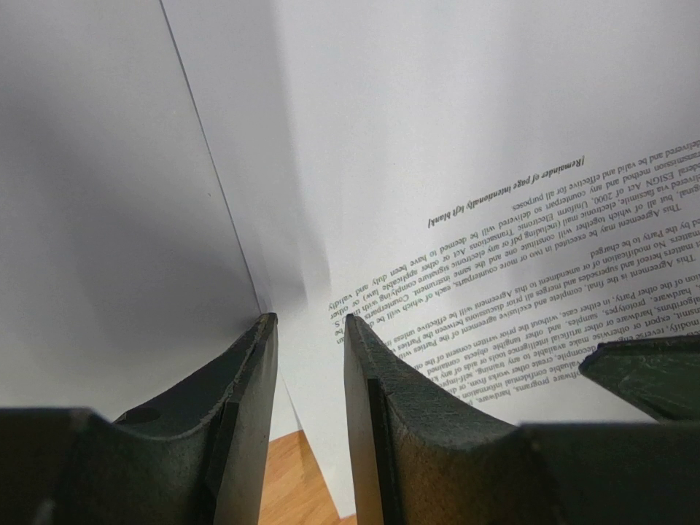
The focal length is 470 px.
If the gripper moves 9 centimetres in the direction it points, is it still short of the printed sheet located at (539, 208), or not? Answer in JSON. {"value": false}
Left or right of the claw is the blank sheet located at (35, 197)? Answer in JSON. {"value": "left"}
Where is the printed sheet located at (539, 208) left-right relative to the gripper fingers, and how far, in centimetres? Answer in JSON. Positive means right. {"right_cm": 8.3}
